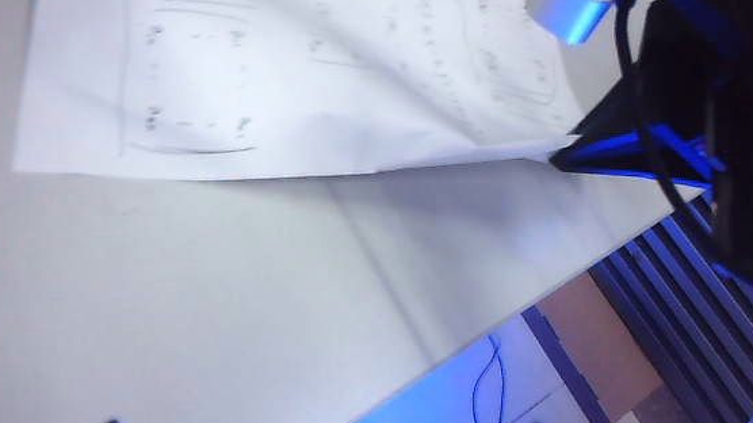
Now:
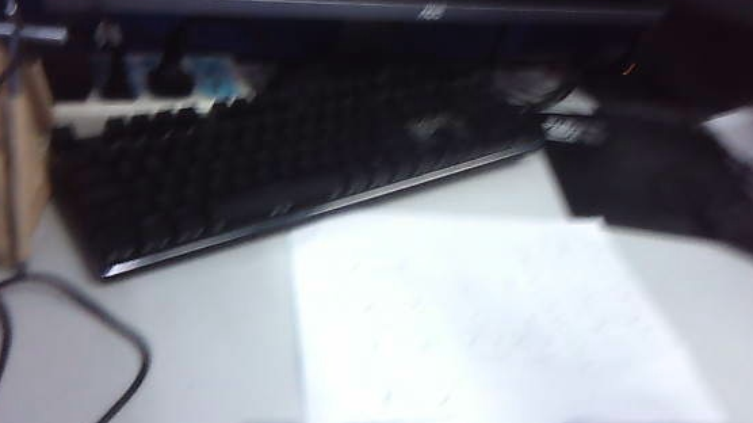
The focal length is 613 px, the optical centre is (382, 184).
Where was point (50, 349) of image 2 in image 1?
out of view
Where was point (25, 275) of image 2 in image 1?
out of view
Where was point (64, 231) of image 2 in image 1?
out of view
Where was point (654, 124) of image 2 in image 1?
out of view
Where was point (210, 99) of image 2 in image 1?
out of view
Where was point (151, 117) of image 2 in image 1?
out of view
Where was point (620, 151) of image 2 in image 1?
out of view
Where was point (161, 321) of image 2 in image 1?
out of view
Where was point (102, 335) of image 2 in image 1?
out of view
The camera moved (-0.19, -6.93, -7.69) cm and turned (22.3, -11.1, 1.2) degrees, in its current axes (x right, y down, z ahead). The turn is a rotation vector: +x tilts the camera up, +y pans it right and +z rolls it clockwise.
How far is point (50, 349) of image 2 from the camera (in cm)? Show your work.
Same point in image 1: out of view, so can't triangulate
Estimated depth ≈ 35.4 cm
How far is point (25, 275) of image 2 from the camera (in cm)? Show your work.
Same point in image 1: out of view, so can't triangulate
Estimated depth ≈ 38.7 cm
